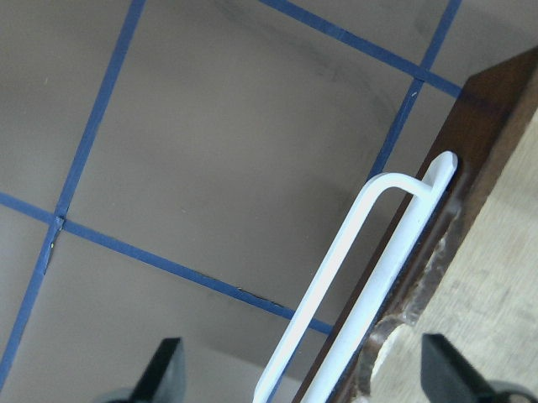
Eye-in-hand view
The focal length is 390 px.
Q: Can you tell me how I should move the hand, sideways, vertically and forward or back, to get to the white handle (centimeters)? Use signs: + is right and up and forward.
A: [+7.0, +6.1, +4.7]
